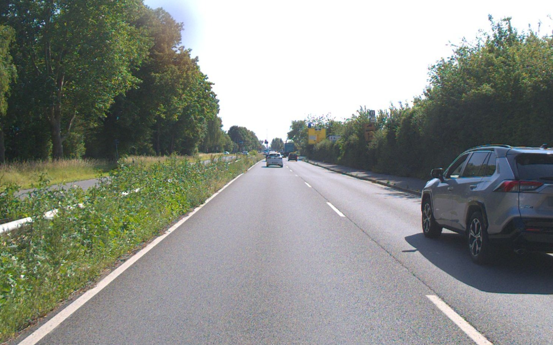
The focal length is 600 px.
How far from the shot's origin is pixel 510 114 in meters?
21.9

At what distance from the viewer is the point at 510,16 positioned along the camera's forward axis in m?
24.1

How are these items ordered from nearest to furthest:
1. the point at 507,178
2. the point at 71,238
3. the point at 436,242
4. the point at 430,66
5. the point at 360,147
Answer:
the point at 71,238 < the point at 507,178 < the point at 436,242 < the point at 430,66 < the point at 360,147

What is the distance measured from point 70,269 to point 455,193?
242 inches

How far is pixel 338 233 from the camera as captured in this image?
11.4 m

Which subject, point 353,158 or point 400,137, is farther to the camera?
point 353,158

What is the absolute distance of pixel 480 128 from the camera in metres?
24.8

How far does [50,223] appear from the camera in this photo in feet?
24.6

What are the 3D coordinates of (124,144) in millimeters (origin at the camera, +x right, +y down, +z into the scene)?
(-14700, -2629, 58012)

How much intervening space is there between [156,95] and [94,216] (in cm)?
4865

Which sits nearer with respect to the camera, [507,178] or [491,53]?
[507,178]

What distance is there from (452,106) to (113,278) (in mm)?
23334

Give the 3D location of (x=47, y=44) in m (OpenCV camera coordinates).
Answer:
(-17.96, -9.58, 46.97)

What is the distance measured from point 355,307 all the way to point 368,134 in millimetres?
46358

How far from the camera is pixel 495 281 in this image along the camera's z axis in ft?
24.0

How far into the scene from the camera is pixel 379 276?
24.7 feet

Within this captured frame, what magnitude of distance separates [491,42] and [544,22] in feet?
8.68

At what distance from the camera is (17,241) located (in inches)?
255

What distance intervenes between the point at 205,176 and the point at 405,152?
19.3 meters

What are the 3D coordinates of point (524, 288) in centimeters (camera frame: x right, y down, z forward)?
(287, 127, 695)

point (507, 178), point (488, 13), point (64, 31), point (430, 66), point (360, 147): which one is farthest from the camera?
point (360, 147)

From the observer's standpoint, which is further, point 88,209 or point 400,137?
point 400,137

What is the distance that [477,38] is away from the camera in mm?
28476
